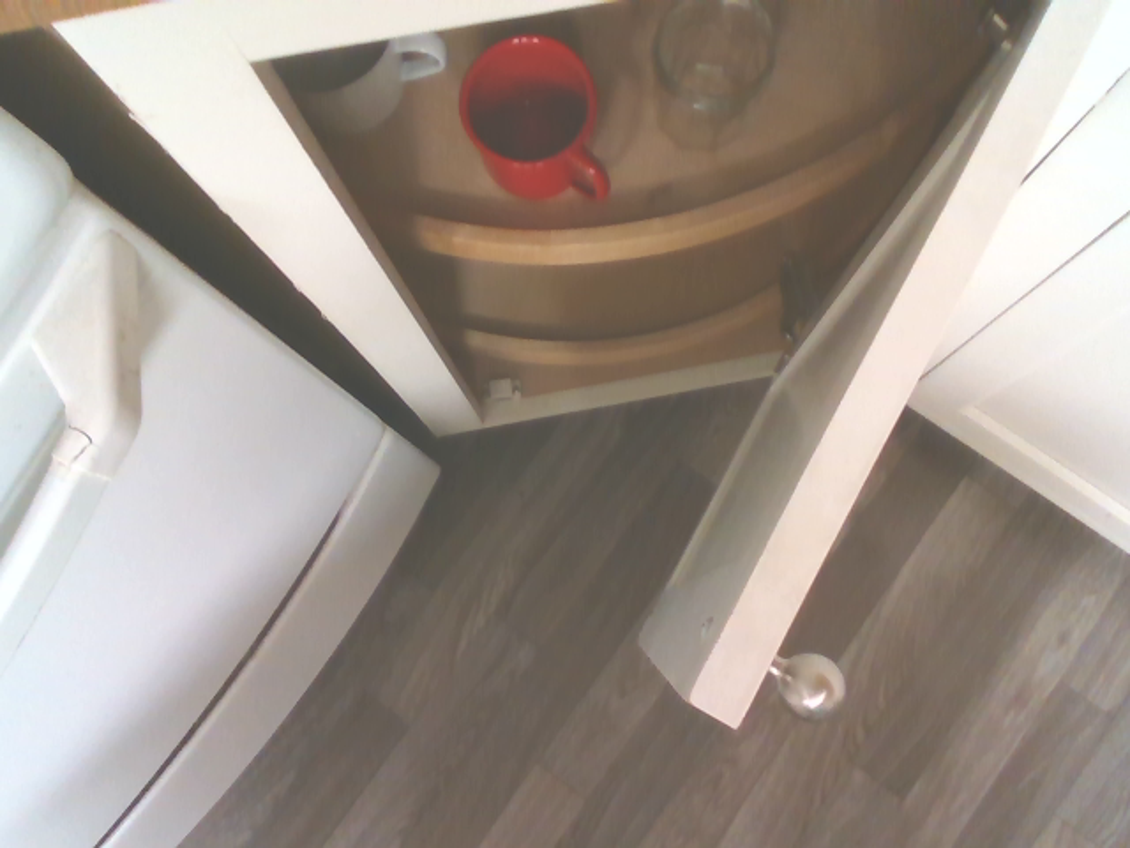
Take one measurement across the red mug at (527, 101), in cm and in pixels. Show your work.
Real span ≈ 10.8 cm
Endpoints: (518, 36), (542, 198)
Span in pixels = √((542 − 518)² + (198 − 36)²) = 164 px
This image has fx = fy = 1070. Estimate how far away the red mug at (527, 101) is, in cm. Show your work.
Depth = focal length × real span / span in pixels = 1070 × 10.8 / 164 = 70.5 cm
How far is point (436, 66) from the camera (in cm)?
76.0
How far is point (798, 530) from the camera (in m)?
0.358
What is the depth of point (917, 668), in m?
1.126
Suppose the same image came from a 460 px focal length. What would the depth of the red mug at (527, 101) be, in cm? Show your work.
Depth = focal length × real span / span in pixels = 460 × 10.8 / 164 = 30.3 cm
